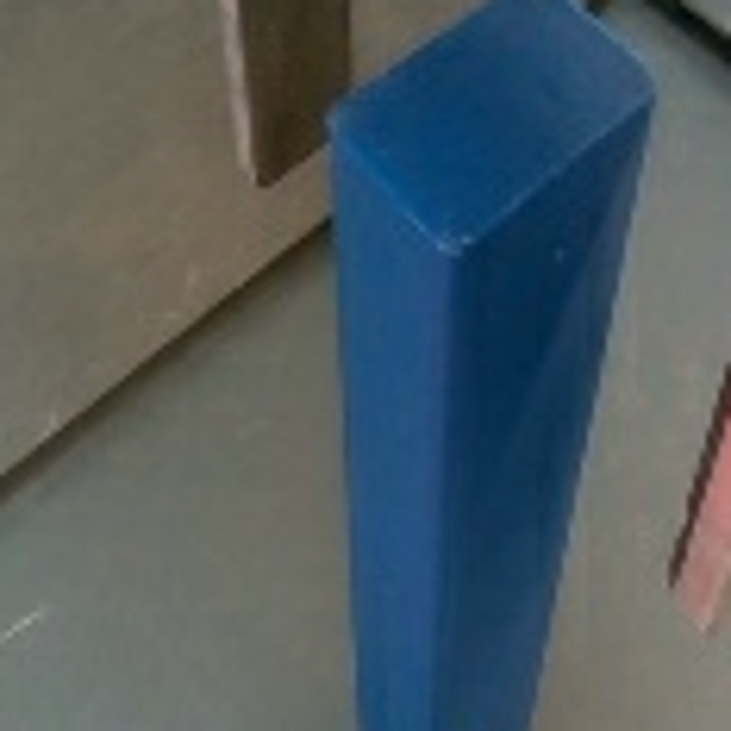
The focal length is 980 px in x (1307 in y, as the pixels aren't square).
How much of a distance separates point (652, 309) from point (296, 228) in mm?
109

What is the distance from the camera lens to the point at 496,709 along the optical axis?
0.18m

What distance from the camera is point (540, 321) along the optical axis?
114mm

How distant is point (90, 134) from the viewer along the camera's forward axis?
0.27 meters

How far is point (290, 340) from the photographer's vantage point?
0.960 ft

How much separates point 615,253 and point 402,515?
3.7 centimetres

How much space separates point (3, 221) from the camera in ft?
0.86

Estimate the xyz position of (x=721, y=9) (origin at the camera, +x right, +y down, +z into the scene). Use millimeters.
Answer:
(127, -94, 353)

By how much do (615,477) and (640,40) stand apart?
0.491 feet

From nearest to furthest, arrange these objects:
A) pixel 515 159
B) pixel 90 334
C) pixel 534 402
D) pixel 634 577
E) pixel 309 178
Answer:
pixel 515 159 → pixel 534 402 → pixel 634 577 → pixel 90 334 → pixel 309 178

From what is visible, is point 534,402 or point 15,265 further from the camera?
point 15,265

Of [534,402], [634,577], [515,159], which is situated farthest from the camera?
[634,577]

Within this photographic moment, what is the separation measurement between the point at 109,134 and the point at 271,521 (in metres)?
0.09

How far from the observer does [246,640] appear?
0.24 m

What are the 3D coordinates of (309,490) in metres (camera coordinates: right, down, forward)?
(-0.015, 0.026, 0.266)

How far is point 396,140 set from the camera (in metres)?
0.10

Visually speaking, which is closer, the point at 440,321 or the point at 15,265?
the point at 440,321

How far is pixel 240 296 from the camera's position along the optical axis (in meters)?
0.30

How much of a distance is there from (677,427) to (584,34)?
0.18 m

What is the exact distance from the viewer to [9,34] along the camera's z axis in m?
0.26

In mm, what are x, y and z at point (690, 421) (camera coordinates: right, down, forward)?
(93, 12, 275)

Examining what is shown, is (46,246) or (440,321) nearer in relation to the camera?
(440,321)

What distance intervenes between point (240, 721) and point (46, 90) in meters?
0.13
